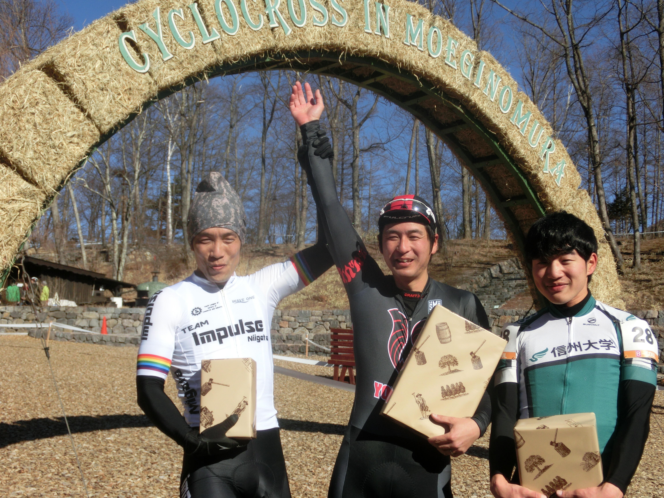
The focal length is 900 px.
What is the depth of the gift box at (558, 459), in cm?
237.3
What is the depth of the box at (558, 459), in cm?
237.3
